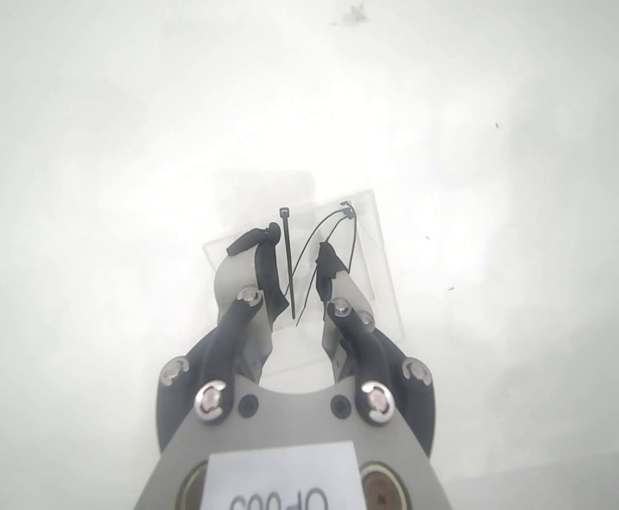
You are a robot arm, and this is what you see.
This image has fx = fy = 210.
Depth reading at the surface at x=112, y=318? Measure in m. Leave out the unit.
0.173

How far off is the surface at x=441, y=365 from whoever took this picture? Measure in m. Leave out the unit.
0.186

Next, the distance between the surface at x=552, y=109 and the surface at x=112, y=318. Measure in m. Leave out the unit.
0.338

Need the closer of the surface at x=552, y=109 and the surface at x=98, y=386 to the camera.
surface at x=552, y=109

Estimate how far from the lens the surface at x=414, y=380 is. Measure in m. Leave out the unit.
0.069

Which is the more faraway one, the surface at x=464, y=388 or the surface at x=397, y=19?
surface at x=464, y=388

